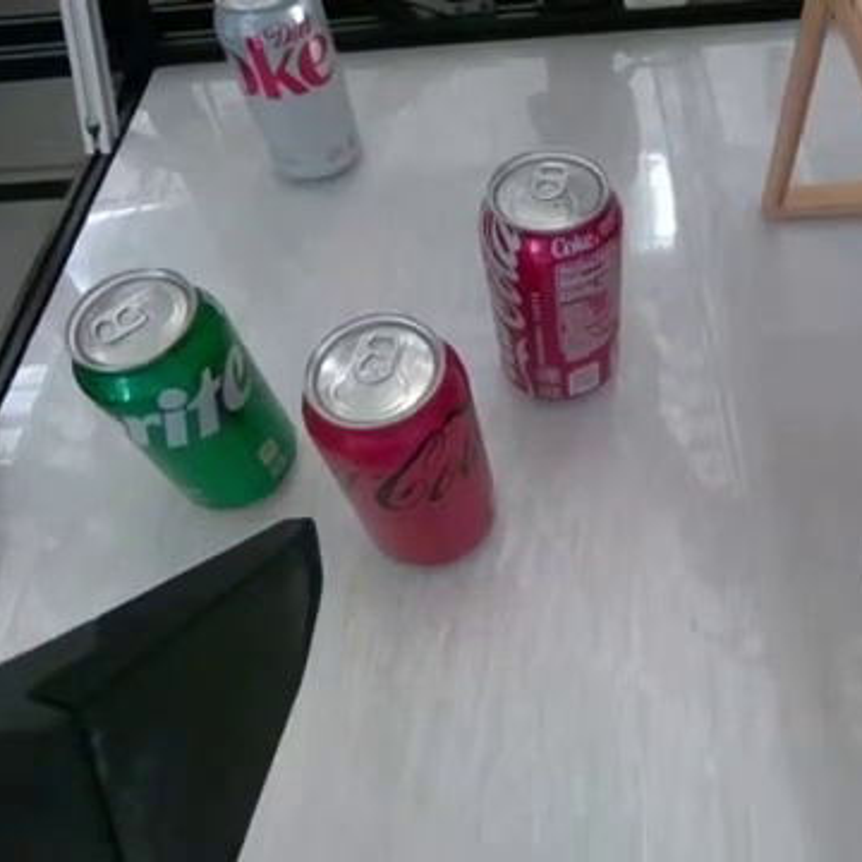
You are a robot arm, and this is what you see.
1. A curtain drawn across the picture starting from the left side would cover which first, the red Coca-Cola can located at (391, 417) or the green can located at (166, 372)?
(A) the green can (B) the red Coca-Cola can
(A) the green can
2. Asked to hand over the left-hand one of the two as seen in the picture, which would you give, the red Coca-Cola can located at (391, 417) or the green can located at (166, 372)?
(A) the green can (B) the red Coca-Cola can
(A) the green can
